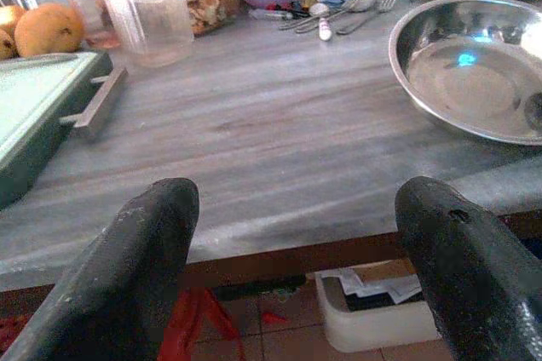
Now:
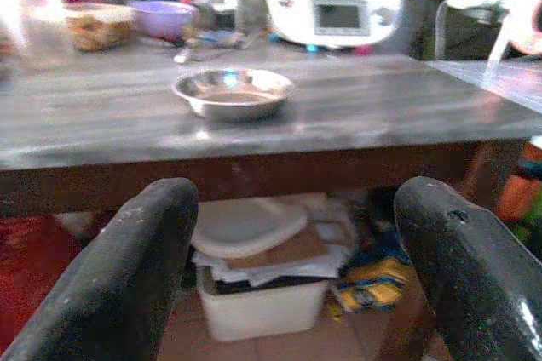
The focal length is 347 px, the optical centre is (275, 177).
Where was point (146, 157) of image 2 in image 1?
hidden
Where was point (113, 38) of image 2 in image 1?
[223, 15]
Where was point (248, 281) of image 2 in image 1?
[385, 295]
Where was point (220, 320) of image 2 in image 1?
[346, 334]
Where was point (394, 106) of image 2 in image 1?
out of view
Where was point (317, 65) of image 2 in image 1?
hidden
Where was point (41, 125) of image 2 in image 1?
[218, 168]
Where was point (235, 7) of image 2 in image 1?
out of view
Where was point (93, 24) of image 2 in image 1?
out of view
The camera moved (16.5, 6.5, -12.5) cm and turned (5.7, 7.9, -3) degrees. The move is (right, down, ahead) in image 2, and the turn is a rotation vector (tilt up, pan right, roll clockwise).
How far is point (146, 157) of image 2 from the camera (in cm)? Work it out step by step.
Same point in image 1: hidden, so can't triangulate
Estimated depth ≈ 31.3 cm
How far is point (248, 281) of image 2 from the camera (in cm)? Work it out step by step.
Same point in image 1: (385, 295)
Lens distortion: small
Without the rotation = (385, 295) rotated by (-5.7, -7.9, 3) degrees = (330, 335)
Shift in x = 330 - 248 = 82 px
Pixels from centre = 330 - 275 = 55 px
Depth = (focal length × move right - pixels from centre × move ahead) / shift = (347 × 16.5 - 55 × (-12.5)) / 82 = (5725.5 - (-687.5)) / 82 = 6413 / 82 = 78.2 cm
